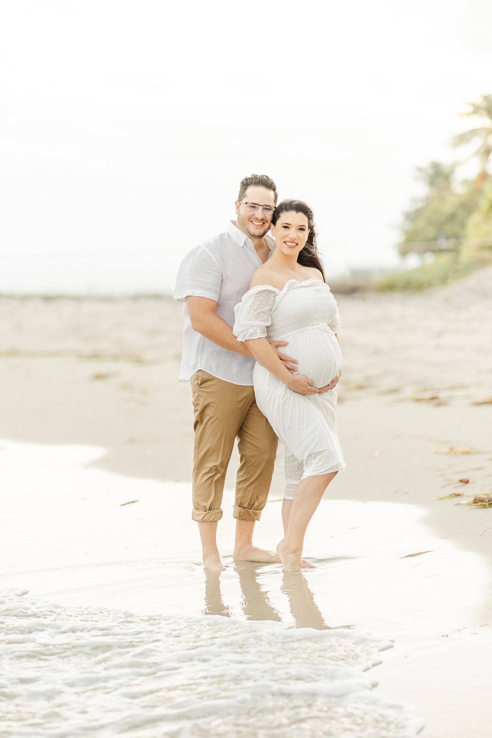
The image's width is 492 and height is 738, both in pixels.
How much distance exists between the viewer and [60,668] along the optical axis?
2.73 meters

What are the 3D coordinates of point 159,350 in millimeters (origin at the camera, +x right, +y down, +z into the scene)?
(-1552, -338, 14250)

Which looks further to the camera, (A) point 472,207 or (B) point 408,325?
(A) point 472,207

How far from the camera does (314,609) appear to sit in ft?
10.4

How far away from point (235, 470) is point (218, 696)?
407 cm

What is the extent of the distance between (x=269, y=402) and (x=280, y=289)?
0.52 metres

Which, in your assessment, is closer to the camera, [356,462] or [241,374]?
[241,374]

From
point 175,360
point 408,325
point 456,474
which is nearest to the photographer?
point 456,474

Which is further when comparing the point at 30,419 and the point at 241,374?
the point at 30,419

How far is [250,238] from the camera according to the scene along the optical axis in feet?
12.6

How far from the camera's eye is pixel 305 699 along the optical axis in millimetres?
2422

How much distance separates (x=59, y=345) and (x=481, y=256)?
11.9m

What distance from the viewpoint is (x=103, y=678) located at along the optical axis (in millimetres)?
2631

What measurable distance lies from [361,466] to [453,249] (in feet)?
58.3

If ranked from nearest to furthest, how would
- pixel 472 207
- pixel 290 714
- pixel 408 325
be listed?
pixel 290 714, pixel 408 325, pixel 472 207

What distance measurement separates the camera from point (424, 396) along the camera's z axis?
30.0ft

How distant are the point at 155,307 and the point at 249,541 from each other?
14304 millimetres

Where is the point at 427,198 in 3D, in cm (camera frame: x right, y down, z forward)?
(1081, -1014, 4747)

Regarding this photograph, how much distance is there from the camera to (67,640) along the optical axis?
2980 millimetres

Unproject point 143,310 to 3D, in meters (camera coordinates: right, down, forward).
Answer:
(-2.30, -1.30, 17.78)

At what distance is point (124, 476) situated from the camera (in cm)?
652

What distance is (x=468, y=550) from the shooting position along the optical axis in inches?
145

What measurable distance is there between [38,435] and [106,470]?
2172 mm
